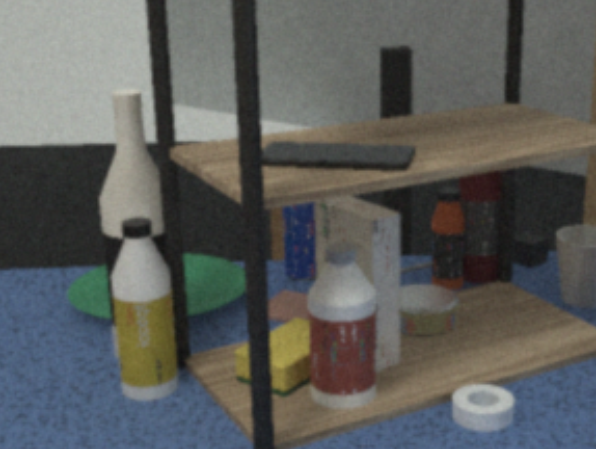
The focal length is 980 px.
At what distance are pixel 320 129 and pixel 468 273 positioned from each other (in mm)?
345

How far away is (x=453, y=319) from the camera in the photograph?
1142mm

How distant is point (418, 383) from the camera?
1027 millimetres

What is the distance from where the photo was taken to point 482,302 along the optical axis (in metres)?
1.226

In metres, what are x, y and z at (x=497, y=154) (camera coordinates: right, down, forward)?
(0.200, -0.070, 0.971)

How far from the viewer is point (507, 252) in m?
1.272

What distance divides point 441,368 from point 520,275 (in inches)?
12.94

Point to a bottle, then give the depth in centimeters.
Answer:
(144,317), 100.8 centimeters

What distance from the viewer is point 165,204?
1.046 m

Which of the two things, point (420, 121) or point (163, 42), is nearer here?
point (163, 42)

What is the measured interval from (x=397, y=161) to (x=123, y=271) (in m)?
0.300

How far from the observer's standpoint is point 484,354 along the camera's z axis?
1.086 m

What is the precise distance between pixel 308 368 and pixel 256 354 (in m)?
0.164

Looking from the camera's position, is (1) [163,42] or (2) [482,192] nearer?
(1) [163,42]

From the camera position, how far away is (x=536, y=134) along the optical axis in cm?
105.2

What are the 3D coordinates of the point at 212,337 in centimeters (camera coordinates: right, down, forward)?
(-10.1, 13.5, 117.9)

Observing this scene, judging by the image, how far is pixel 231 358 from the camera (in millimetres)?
1101
